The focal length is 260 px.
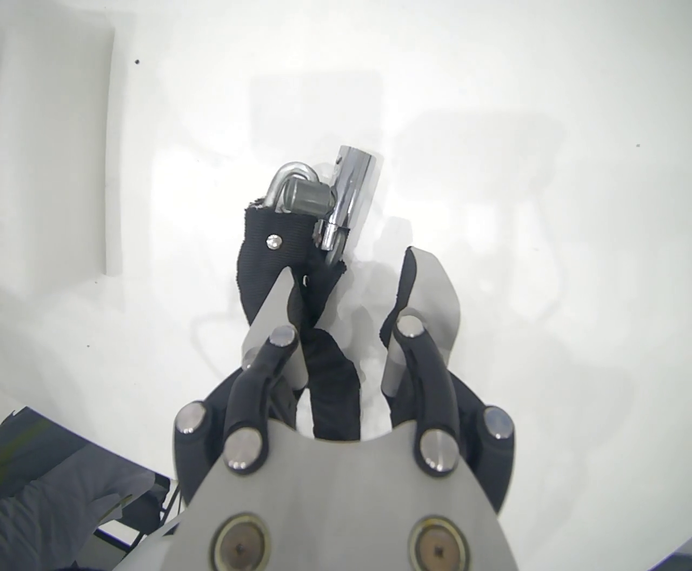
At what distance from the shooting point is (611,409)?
144mm

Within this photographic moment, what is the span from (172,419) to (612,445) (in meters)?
0.328

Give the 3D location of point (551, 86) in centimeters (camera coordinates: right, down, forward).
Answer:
(8.9, -8.1, 10.5)

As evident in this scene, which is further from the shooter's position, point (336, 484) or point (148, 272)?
point (148, 272)

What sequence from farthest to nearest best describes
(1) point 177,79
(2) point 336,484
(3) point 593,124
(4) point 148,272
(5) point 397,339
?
1. (4) point 148,272
2. (1) point 177,79
3. (3) point 593,124
4. (5) point 397,339
5. (2) point 336,484

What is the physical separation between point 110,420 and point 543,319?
371mm

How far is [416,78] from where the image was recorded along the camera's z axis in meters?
0.113

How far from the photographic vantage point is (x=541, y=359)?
0.469ft

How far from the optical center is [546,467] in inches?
6.47

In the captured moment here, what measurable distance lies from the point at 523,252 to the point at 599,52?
9.1 centimetres

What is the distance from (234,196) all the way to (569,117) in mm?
166

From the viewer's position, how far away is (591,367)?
0.455ft

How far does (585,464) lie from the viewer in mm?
159

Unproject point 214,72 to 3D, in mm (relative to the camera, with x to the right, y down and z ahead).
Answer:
(-66, -103, 125)

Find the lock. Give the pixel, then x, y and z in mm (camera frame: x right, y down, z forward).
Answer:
(353, 189), at (4, -39, 119)

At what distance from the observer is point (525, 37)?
0.101 meters

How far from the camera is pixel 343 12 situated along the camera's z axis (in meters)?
0.109

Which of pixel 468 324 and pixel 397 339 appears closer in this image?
pixel 397 339

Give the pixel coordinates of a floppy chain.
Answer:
(332, 372)
